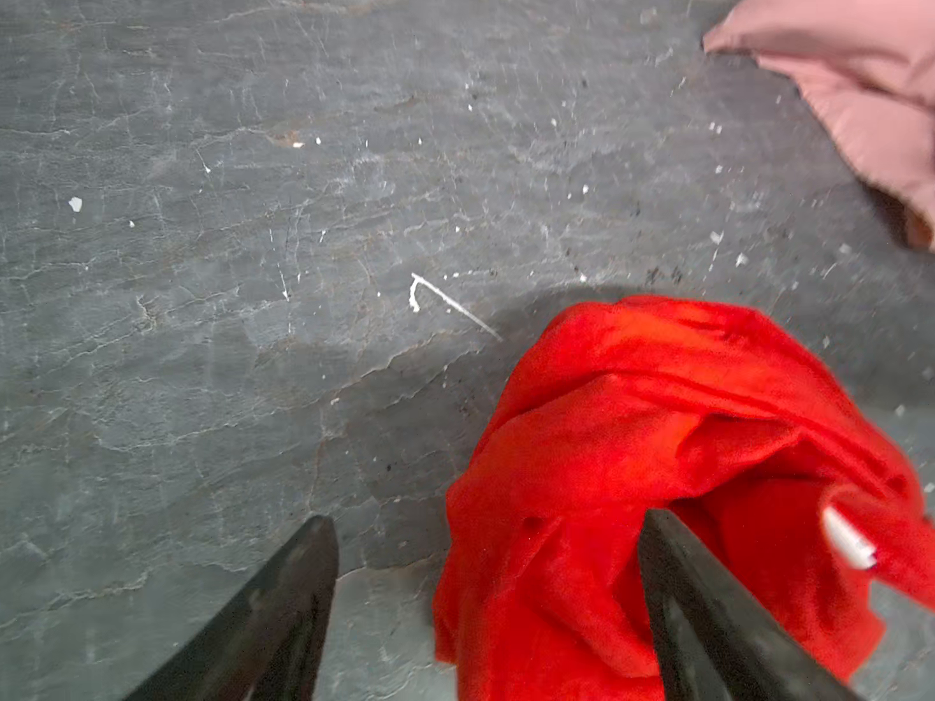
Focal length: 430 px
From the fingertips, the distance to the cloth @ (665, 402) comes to eleven centimetres.
